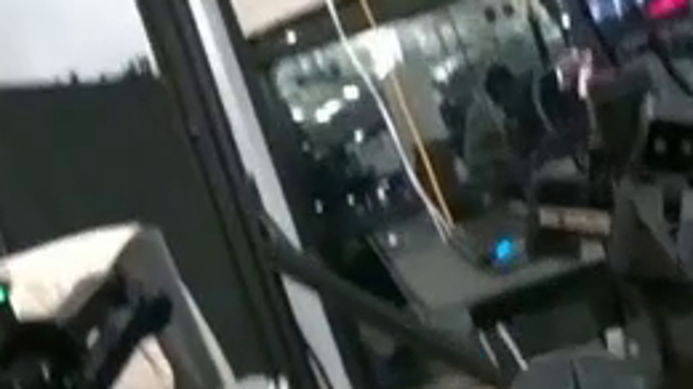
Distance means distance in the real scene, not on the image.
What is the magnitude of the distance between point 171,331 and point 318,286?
1335 mm

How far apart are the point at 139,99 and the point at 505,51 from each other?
1.55 m

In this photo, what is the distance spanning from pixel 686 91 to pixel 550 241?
14.7 centimetres

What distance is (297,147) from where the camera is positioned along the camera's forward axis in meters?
4.10

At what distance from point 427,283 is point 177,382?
884 millimetres

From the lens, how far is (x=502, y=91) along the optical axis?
3.83 meters

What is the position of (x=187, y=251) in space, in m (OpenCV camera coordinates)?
(-0.387, 0.148, 2.282)

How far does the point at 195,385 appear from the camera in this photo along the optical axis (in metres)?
2.03

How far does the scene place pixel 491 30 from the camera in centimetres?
382.2

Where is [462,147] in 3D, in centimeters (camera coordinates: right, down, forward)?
(53.5, -21.0, 389.4)

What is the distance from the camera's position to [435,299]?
1.23 metres

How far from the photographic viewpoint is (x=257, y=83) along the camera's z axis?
4123 millimetres

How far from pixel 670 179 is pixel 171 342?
1639mm

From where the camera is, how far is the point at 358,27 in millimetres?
3994

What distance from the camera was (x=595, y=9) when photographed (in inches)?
62.11

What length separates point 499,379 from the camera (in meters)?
0.76

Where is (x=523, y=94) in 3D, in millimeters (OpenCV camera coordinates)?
(798, -445, 3805)
